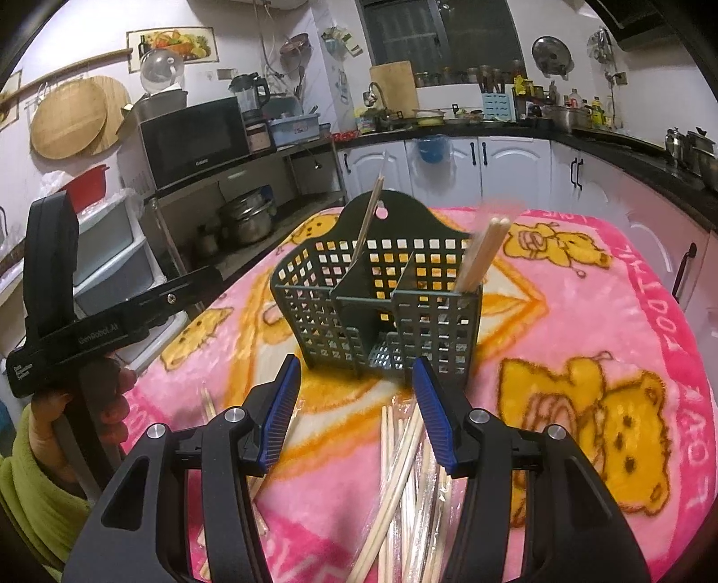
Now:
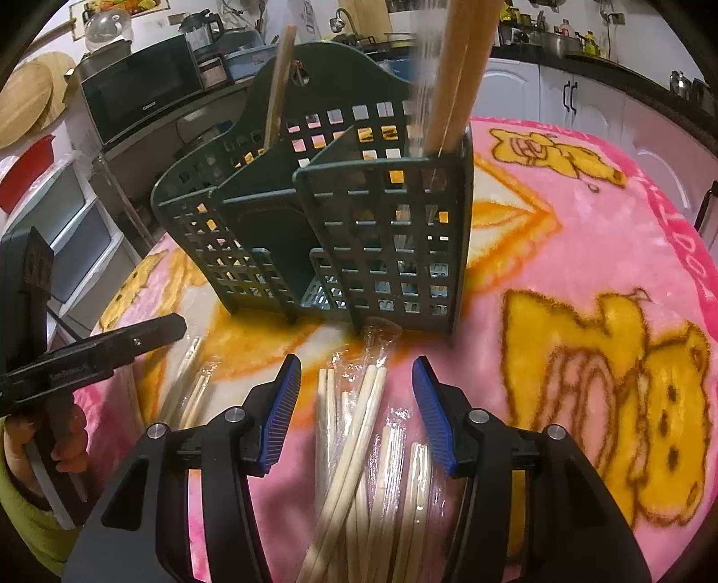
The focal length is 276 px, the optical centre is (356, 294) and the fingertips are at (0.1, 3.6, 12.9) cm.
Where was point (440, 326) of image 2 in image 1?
[460, 381]
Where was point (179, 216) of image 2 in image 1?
[291, 297]
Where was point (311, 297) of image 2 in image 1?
[376, 361]
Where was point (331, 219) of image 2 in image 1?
[405, 317]
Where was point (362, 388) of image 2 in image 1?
[412, 417]
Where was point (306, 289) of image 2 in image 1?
[372, 354]
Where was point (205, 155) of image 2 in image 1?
[302, 250]
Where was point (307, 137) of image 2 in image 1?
[381, 253]
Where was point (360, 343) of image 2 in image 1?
[409, 391]
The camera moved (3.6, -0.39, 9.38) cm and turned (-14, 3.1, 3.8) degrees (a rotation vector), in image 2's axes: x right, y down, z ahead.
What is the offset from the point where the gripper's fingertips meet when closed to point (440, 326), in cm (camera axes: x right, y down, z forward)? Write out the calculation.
In image 1: (460, 381)
Lens distortion: too large to triangulate
Estimated depth ≈ 14.7 cm
Right of the camera ≈ 4.7 cm
Down from the camera ≈ 1.8 cm
From the fingertips = (right, down, depth) - fingertips = (4.7, 1.8, 14.7) - (0.1, 3.6, 12.9) = (4.6, -1.8, 1.8) cm
Would the fingertips close on that exact spot? no
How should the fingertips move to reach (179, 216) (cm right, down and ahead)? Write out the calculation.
In image 1: (291, 297)
Lens distortion: too large to triangulate
Estimated depth ≈ 13.6 cm
Right of the camera ≈ -10.6 cm
Down from the camera ≈ -4.7 cm
From the fingertips = (right, down, depth) - fingertips = (-10.6, -4.7, 13.6) - (0.1, 3.6, 12.9) = (-10.7, -8.3, 0.7) cm
Would the fingertips close on that exact spot? no
